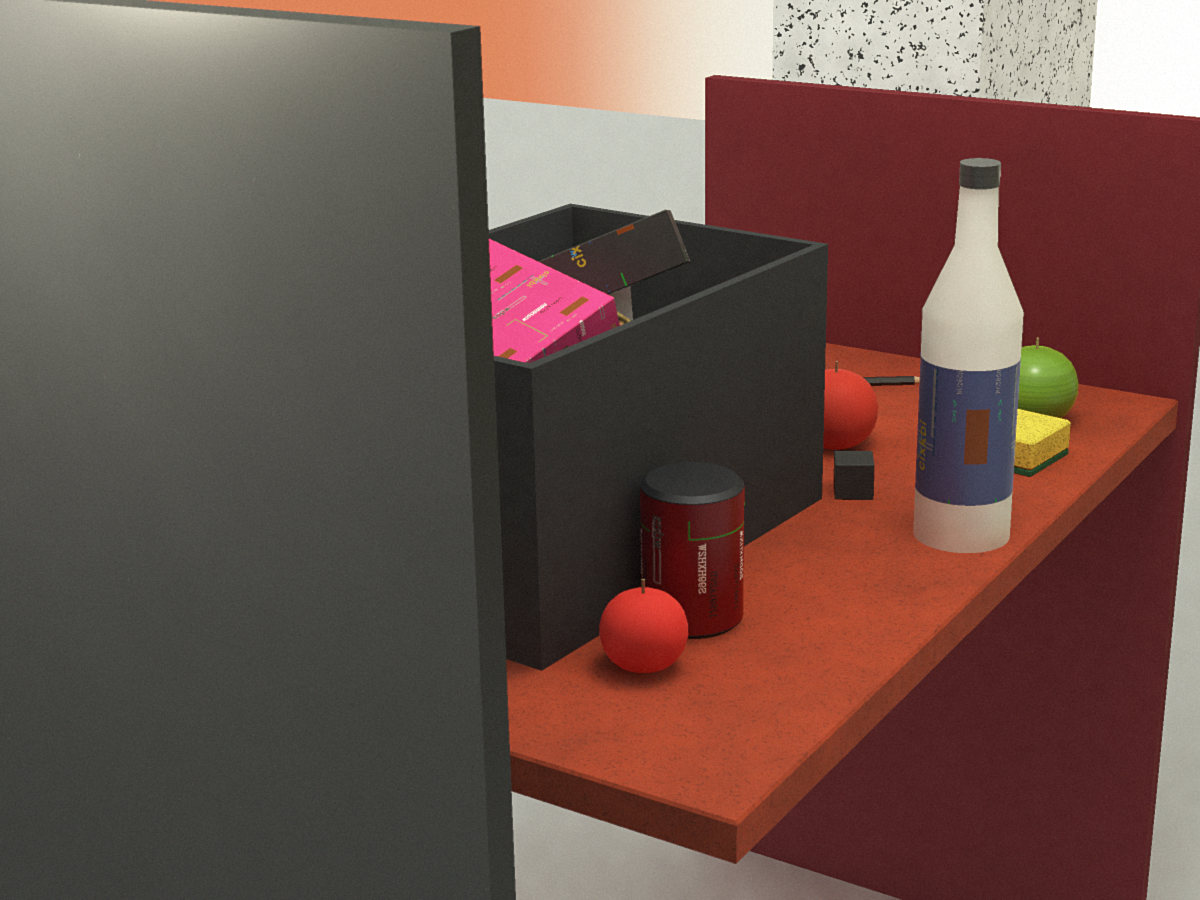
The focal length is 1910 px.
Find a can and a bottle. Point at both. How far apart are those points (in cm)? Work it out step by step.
Can: pixel (695, 542), depth ≈ 133.3 cm
Bottle: pixel (969, 382), depth ≈ 144.7 cm
Offset in the image plane ≈ 24.2 cm
Depth offset = 144.7 − 133.3 = 11.4 cm
Total distance = √(offset in the image plane² + depth offset²) = √(24.2² + 11.4²) = 26.8 cm
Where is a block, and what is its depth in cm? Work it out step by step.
Location: (853, 475)
Edges: (854, 451), (854, 499)
Apparent span = 499 − 451 = 48 px
Actual span ≈ 4.0 cm
Distance from the camera = focal length × actual span ÷ apparent span = 1910 × 4.0 ÷ 48 = 159.2 cm
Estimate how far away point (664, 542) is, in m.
1.340
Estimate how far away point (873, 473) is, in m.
1.592
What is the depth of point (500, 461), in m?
1.287
